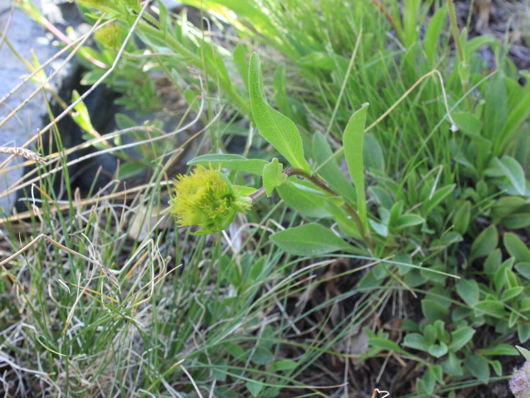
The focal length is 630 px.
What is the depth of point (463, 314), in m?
0.29
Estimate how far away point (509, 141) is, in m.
0.31
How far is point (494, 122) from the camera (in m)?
0.31
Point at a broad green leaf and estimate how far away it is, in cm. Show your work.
Pixel: (356, 158)
Endpoints: (354, 113), (365, 229)
Apparent size = sqrt((365 - 354)**2 + (229 - 113)**2) = 117 px
Real size ~ 4.5 cm
Depth = focal length * real size / apparent size = 630 * 4.5 / 117 = 24.2 cm
